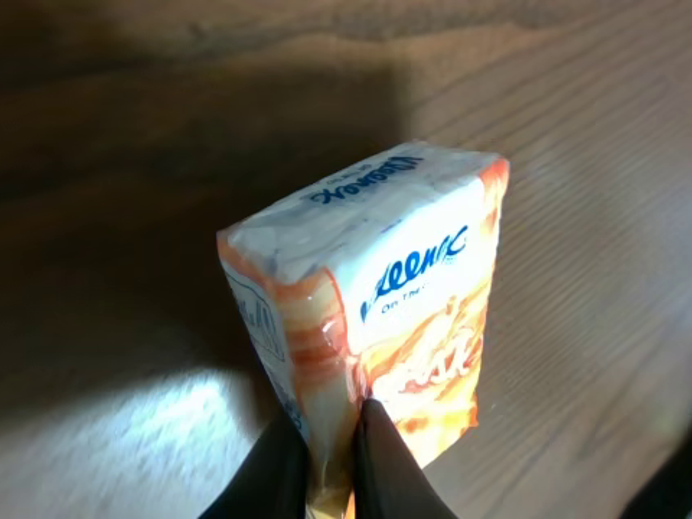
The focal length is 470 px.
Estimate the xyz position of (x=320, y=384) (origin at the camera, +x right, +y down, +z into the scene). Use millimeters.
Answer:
(-4, 19, 70)

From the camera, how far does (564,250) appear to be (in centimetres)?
16.7

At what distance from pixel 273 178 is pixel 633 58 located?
127 mm

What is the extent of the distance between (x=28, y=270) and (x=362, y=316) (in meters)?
0.05

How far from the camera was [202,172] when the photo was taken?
8.3 centimetres

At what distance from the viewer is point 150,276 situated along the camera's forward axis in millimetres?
84

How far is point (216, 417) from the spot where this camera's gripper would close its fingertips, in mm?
26

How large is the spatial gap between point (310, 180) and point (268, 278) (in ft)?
0.12

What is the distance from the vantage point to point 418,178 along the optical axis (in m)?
0.08

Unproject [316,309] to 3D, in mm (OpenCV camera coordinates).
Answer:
(-4, 7, 65)

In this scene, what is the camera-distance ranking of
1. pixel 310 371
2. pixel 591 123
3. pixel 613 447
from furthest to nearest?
pixel 613 447 > pixel 591 123 > pixel 310 371

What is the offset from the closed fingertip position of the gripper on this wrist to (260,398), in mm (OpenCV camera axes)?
(-15, -1, 15)

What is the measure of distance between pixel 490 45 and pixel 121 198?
0.09 meters

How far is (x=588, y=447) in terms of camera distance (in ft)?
0.87

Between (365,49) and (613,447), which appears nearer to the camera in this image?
(365,49)

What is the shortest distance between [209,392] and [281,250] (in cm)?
4.9

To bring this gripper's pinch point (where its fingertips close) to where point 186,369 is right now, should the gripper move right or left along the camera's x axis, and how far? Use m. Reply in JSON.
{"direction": "left", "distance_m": 0.027}

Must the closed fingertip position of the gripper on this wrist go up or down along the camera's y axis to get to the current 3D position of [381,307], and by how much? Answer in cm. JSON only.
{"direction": "up", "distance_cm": 2.6}

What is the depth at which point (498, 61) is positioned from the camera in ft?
0.38

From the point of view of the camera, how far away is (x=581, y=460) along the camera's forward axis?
0.27m

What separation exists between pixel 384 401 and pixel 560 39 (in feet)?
0.35

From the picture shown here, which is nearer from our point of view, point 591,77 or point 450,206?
point 450,206

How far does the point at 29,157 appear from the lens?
67mm

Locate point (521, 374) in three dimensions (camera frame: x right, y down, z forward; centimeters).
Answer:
(6.7, 4.4, 18.3)

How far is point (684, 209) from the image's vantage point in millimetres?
216

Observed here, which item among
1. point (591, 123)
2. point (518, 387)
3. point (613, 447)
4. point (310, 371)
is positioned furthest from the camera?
point (613, 447)

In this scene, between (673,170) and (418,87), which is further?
(673,170)
